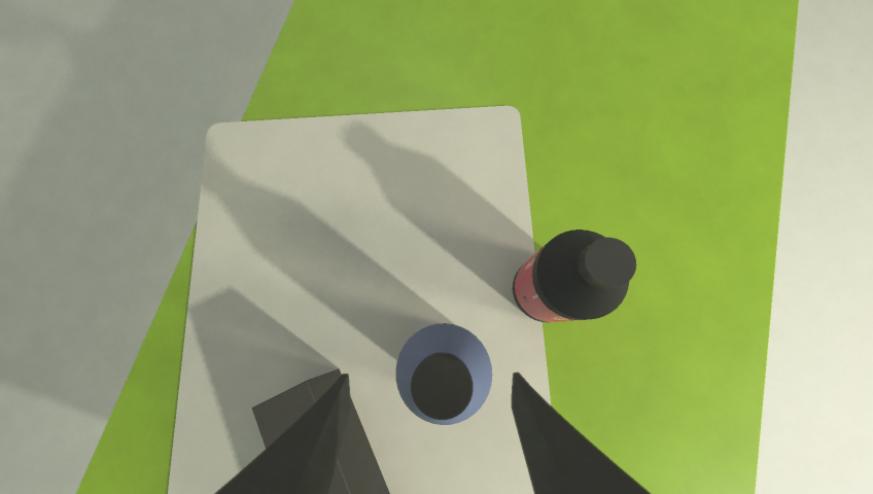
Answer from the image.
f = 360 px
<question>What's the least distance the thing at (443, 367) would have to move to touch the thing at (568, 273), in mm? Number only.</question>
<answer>57</answer>
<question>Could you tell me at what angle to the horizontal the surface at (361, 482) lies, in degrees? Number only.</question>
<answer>90</answer>
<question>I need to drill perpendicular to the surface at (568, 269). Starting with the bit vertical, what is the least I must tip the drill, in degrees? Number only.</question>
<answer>57</answer>
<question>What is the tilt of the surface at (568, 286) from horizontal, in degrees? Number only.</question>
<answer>57</answer>
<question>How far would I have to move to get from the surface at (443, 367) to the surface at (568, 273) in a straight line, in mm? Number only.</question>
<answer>113</answer>
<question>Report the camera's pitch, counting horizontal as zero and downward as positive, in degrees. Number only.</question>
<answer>77</answer>
